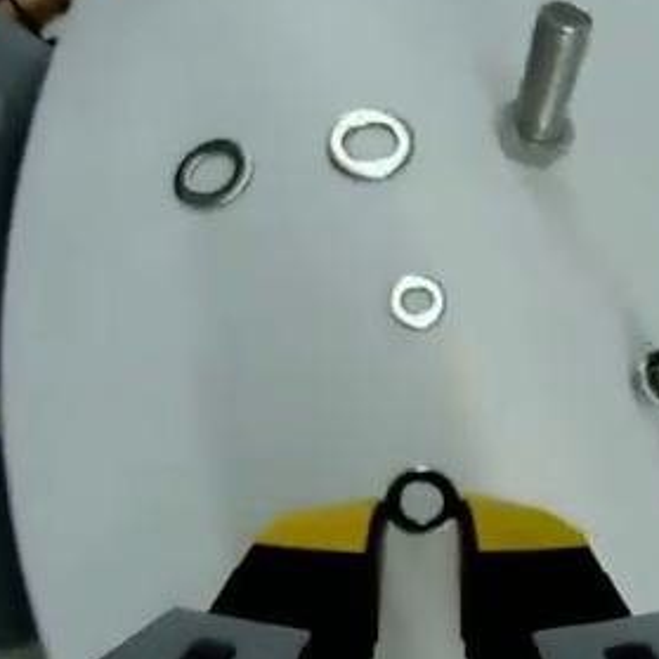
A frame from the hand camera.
Side to side, the width of the small washer at x=364, y=168 is about 34 millimeters.
The distance between the lens and the small washer at x=364, y=168 is 194 millimeters.
